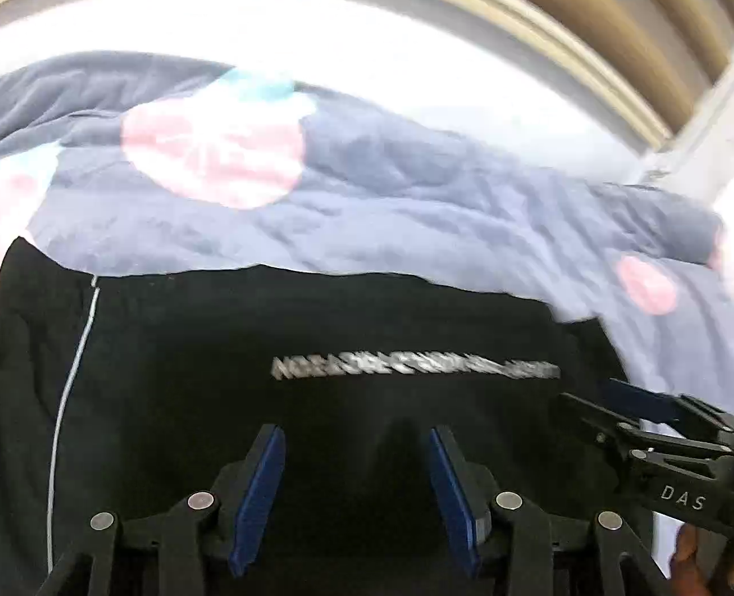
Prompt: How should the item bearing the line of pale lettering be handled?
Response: It should be grasped gently by an edge and lifted slowly so that the soft fabric does not bunch up.

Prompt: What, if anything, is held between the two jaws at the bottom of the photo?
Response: Nothing is visibly held

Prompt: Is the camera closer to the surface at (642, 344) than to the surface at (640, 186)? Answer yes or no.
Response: yes

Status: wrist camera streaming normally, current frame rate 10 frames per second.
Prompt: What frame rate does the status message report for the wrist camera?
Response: The reported frame rate is 10 frames per second.

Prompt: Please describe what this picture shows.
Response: A black garment with a line of pale lettering lies on a grey-blue blanket with pink fruit-like designs, with open gripper jaws in the foreground and another gripper marked "DAS" at the right.

